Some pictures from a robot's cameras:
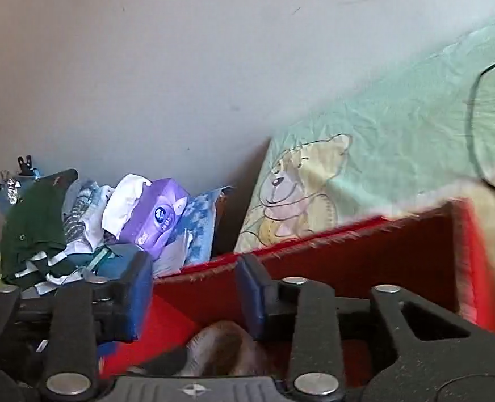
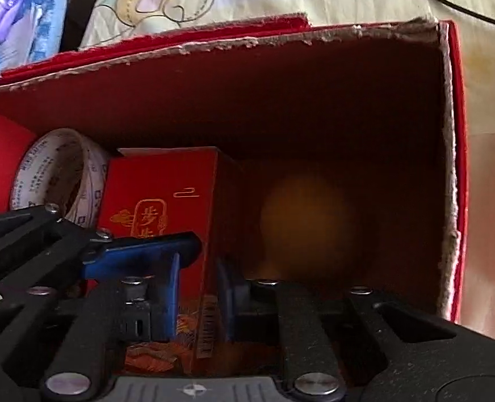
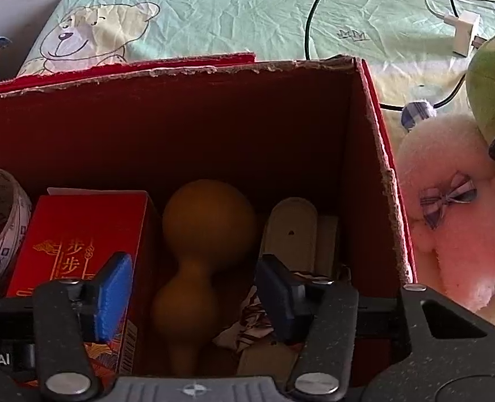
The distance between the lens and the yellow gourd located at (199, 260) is 241 mm.
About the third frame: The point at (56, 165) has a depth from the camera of 254 mm.
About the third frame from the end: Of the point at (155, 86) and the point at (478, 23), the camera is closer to the point at (478, 23).
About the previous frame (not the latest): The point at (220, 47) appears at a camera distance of 154 mm.
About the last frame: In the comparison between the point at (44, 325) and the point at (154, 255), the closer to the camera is the point at (44, 325).
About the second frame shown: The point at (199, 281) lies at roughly 222 mm from the camera.
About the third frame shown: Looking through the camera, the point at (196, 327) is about 225 mm away.
